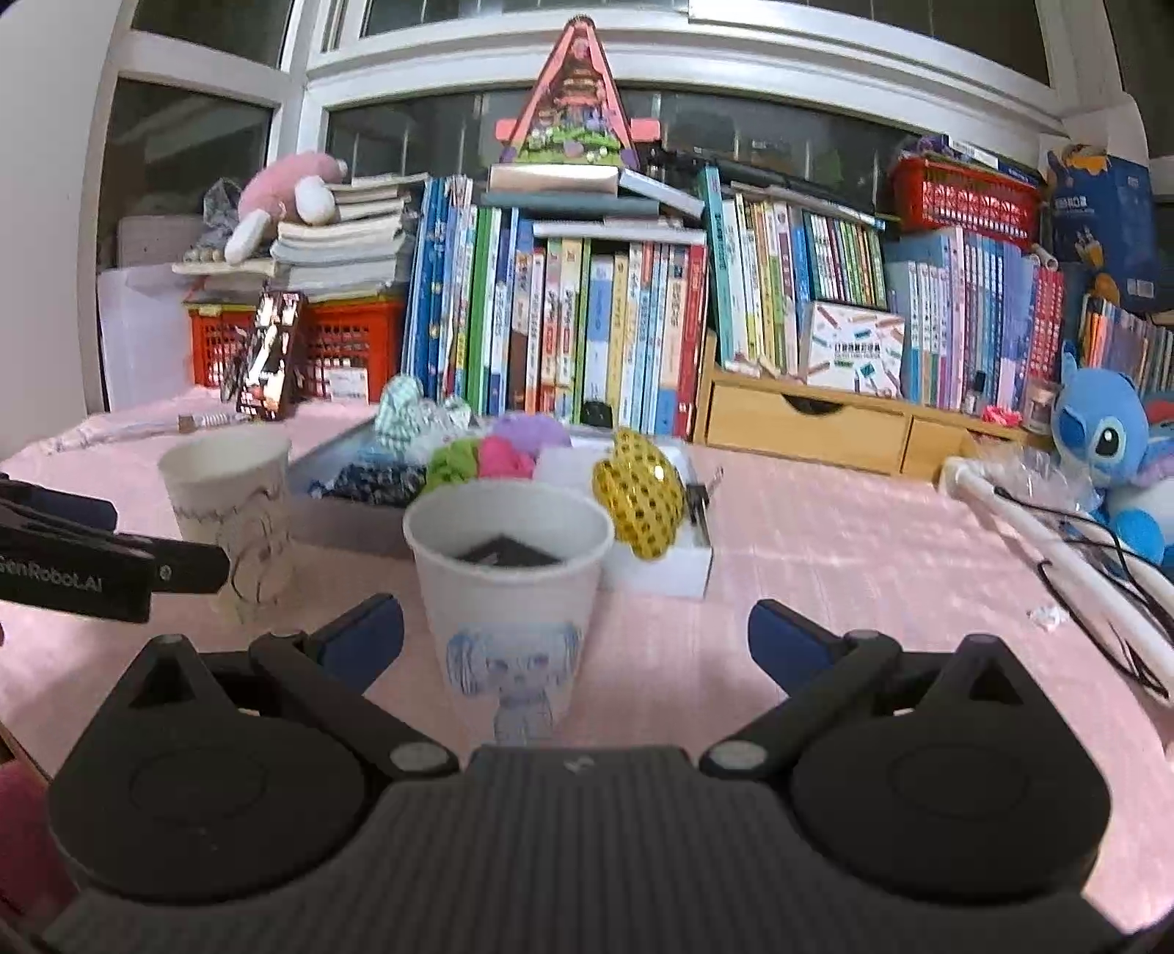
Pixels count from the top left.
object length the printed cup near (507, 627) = 10.2 cm
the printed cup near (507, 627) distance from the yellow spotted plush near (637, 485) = 16.0 cm
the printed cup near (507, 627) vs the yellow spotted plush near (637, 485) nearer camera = The printed cup
